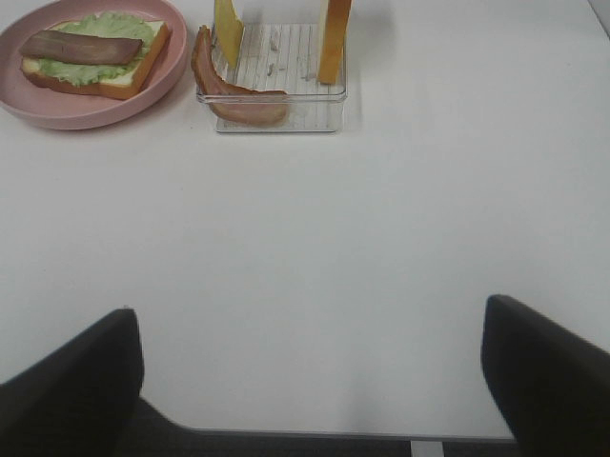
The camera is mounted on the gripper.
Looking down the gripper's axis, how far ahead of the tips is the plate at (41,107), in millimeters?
374 mm from the fingertips.
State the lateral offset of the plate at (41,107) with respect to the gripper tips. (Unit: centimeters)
Roughly 24.7 cm to the left for the plate at (41,107).
